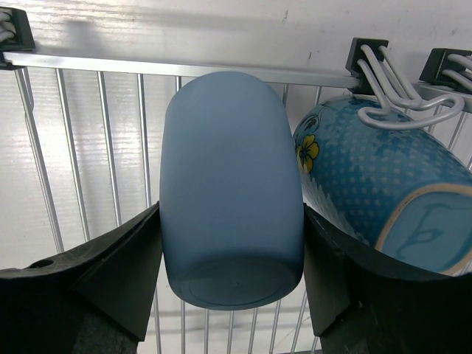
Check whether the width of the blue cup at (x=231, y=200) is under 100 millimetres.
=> Yes
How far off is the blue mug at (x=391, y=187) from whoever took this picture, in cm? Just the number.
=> 12
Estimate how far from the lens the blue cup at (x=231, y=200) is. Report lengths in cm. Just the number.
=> 11
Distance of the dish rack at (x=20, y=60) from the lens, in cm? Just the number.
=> 15
